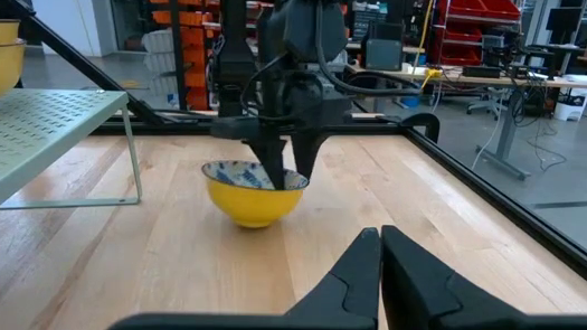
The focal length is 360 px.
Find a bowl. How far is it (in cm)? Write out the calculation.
Location: (245, 197)
Edges: (207, 185), (296, 205)
Size in pixels = √((296 - 207)² + (205 - 185)²) = 91 px
Physical size ≈ 9.7 cm
Depth = focal length · physical size / size in pixels = 360 · 9.7 / 91 = 38.4 cm
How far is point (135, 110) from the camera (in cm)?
68.4
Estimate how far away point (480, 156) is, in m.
3.306
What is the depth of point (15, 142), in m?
0.246
